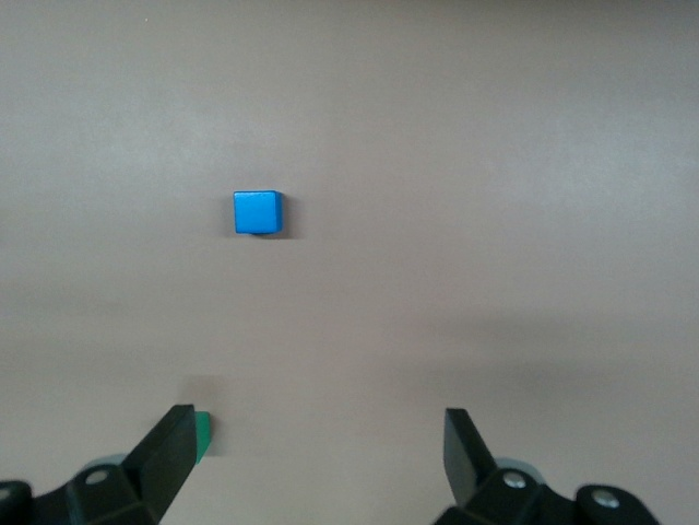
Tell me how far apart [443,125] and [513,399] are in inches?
15.20

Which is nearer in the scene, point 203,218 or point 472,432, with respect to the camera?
point 472,432

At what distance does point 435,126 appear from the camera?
0.538 metres

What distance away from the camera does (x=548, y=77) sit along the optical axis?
532 millimetres

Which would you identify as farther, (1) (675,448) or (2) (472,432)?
(1) (675,448)

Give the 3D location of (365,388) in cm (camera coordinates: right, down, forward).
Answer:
(1.8, 17.2, 58.3)

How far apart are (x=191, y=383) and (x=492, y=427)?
42.3 centimetres

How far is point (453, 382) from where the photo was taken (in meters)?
0.584

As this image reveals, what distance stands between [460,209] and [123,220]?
43.8 cm

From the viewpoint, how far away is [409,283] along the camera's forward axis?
0.564 meters

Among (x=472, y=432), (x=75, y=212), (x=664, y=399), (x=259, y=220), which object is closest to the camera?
(x=472, y=432)

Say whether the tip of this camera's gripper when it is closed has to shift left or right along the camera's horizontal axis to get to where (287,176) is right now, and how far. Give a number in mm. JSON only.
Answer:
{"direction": "left", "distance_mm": 72}

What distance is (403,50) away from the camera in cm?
52.5

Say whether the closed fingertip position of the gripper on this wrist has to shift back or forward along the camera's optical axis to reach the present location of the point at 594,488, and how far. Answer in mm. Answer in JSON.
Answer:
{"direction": "back", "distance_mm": 57}

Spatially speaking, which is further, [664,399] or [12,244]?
[664,399]

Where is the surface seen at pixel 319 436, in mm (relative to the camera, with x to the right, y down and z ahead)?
(-46, 242, 591)

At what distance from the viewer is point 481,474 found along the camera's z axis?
0.379ft

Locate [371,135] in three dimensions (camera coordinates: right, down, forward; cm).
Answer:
(2.5, -16.4, 53.8)

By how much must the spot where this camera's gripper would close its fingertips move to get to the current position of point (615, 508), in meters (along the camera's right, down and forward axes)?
(0.069, -0.005, -0.071)

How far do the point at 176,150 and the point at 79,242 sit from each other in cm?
17.7

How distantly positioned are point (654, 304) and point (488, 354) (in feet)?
0.780

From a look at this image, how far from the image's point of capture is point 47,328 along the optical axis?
562 mm

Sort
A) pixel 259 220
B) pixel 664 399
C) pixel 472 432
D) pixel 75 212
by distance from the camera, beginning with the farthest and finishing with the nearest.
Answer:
1. pixel 664 399
2. pixel 75 212
3. pixel 259 220
4. pixel 472 432

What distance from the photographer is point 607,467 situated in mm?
605

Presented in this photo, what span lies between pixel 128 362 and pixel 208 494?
222 millimetres

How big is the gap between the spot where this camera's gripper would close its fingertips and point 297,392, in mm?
438

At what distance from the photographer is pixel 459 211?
553 mm
